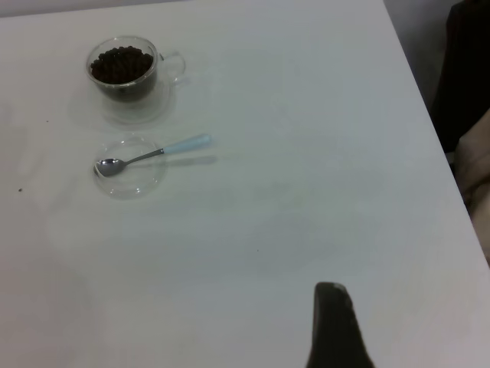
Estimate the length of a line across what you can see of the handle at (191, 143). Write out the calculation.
Physical size ≈ 6.0 cm
Edges: (165, 152), (211, 137)
Size in the image = √((211 − 165)² + (152 − 137)²) = 48 px
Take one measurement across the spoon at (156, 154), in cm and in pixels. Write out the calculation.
Physical size ≈ 14.5 cm
Edges: (94, 171), (210, 141)
Size in the image = √((210 − 94)² + (171 − 141)²) = 120 px
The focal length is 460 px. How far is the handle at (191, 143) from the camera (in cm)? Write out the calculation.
Distance from the camera = focal length × physical size ÷ size in the image = 460 × 6.0 ÷ 48 = 57.5 cm
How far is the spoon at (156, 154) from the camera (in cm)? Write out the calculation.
Distance from the camera = focal length × physical size ÷ size in the image = 460 × 14.5 ÷ 120 = 55.6 cm
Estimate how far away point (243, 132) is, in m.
0.597
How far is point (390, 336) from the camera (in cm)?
46.0
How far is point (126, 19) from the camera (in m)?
0.715
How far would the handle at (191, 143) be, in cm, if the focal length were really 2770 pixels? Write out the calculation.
Distance from the camera = focal length × physical size ÷ size in the image = 2770 × 6.0 ÷ 48 = 346.2 cm
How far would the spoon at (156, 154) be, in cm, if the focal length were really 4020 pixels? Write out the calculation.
Distance from the camera = focal length × physical size ÷ size in the image = 4020 × 14.5 ÷ 120 = 485.8 cm
